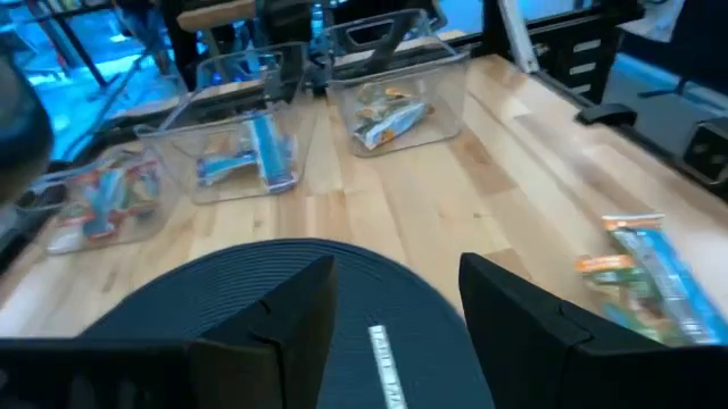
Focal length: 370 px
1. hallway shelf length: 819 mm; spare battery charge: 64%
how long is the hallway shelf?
the hallway shelf is 819 mm long.
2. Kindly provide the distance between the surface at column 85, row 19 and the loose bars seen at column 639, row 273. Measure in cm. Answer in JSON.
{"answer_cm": 476.8}
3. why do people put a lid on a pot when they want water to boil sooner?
the lid keeps the heat in, so the water warms up faster.
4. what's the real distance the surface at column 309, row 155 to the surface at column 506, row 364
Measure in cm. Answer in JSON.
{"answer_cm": 45.0}
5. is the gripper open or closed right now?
it's open
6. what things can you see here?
clear bins, snack packets, a round black mat, gripper fingers, a wooden table
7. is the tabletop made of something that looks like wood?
yes, it has a light wood look.
